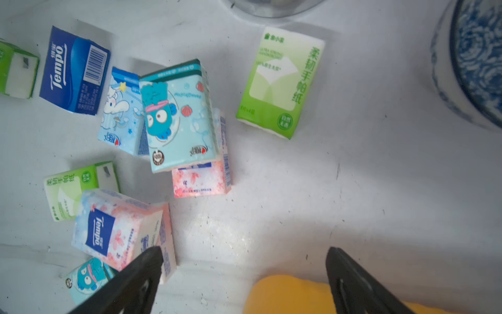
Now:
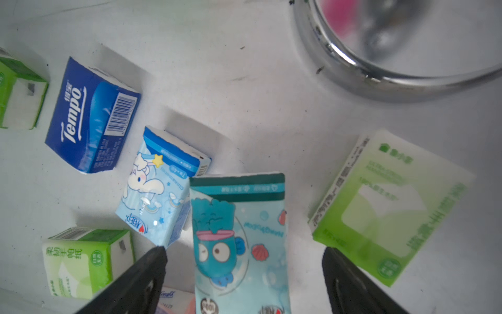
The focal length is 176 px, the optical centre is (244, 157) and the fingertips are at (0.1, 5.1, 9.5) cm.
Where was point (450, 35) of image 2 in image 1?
out of view
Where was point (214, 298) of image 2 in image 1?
[160, 149]
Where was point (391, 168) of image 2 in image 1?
[272, 48]
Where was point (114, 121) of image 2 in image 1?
[90, 69]
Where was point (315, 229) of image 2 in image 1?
[237, 111]
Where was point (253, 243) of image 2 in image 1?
[181, 106]
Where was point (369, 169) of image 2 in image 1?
[260, 53]
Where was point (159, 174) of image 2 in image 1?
[124, 96]
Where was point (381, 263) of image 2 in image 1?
[279, 118]
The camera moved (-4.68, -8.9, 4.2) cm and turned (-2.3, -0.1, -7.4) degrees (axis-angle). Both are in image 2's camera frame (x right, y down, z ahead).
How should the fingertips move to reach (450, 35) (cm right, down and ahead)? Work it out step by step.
Same point in image 1: out of view, so can't triangulate
Depth by eye ≈ 10.0 cm
Right of the camera ≈ 11.7 cm
Down from the camera ≈ -6.4 cm
Offset = (right, down, depth) - fingertips = (11.7, -6.4, 10.0) - (0.1, 5.1, 9.5) = (11.6, -11.5, 0.5) cm
Between the fingers? no
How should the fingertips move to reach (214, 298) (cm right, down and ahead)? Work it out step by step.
Same point in image 1: (160, 149)
Lens distortion: small
Without the rotation = (160, 149) rotated by (2.3, 0.1, 7.4) degrees = (162, 131)
Shift in y = 131 - 298 = -167 px
Pixels from centre = 131 - 157 = -26 px
Depth = (focal length × move down - pixels from centre × move ahead) / shift = (176 × (-8.9) - (-26) × 4.2) / (-167) = (-1566.4 - (-109.2)) / (-167) = -1457.2 / (-167) = 8.7 cm
Right of the camera ≈ -1.5 cm
Down from the camera ≈ 6.6 cm
Offset = (right, down, depth) - fingertips = (-1.5, 6.6, 8.7) - (0.1, 5.1, 9.5) = (-1.6, 1.5, -0.8) cm
Between the fingers? yes
